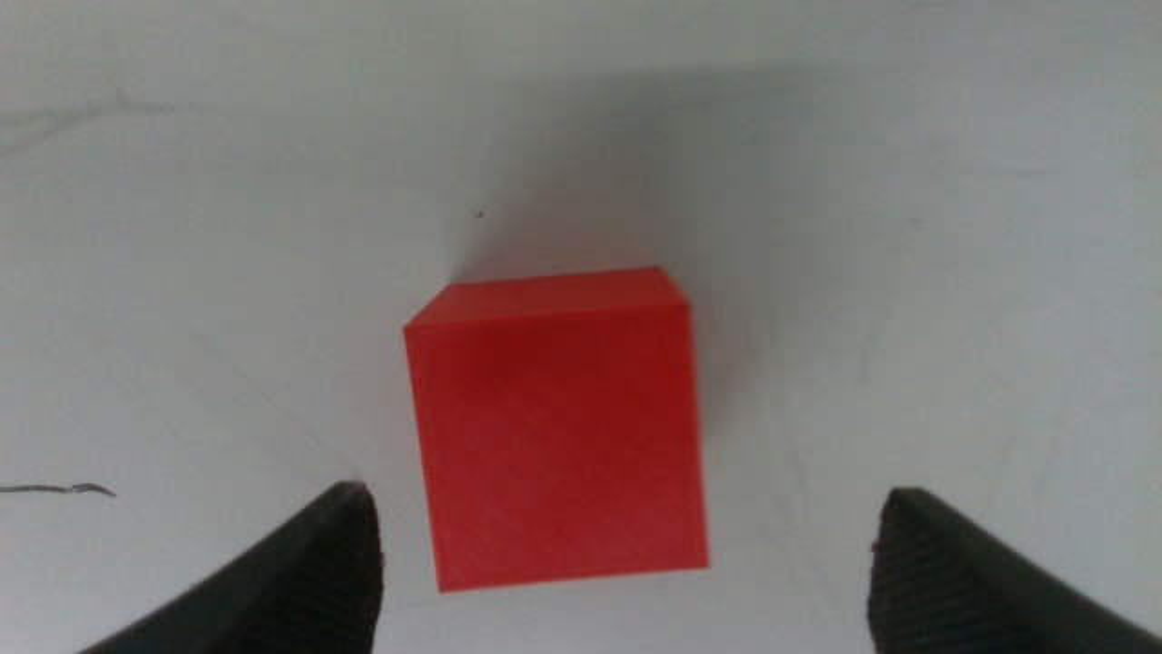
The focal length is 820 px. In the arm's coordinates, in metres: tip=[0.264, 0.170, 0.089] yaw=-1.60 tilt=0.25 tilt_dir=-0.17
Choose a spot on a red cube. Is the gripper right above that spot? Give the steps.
Red cube: at (552, 427)
Spot straight below the gripper: (609, 502)
Gap right in the image ≈ -0.009 m
Gap up in the image ≈ 0.014 m
Image right, in the arm's axes = (cos(yaw), sin(yaw)) = (cos(-1.60), sin(-1.60)) = (-0.029, -1.000)
Image up, in the arm's axes = (-sin(yaw), cos(yaw)) = (1.000, -0.029)
Move = gap right · image right + gap up · image up = -0.009 · (-0.029, -1.000) + 0.014 · (1.000, -0.029) = (0.014, 0.009) m
Goal = tip + move = (0.264, 0.170) + (0.014, 0.009) = (0.278, 0.179) m
Distance to move = √(0.014² + 0.009²) = 0.017 m
Lined up (within 0.02 m)? 0.017 < 0.02, so yes
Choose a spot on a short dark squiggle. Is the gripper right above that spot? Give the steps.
Short dark squiggle: at (44, 489)
Spot straight below the gripper: (609, 502)
Gap right in the image ≈ -0.125 m
Gap up in the image ≈ -0.010 m
Image right, in the arm's axes = (cos(yaw), sin(yaw)) = (cos(-1.60), sin(-1.60)) = (-0.029, -1.000)
Image up, in the arm's axes = (-sin(yaw), cos(yaw)) = (1.000, -0.029)
Move = gap right · image right + gap up · image up = -0.125 · (-0.029, -1.000) + (-0.010) · (1.000, -0.029) = (-0.006, 0.125) m
Goal = tip + move = (0.264, 0.170) + (-0.006, 0.125) = (0.258, 0.295) m
Distance to move = √((-0.006)² + 0.125²) = 0.125 m
Lined up (within 0.02 m)? 0.125 ≥ 0.02, so no
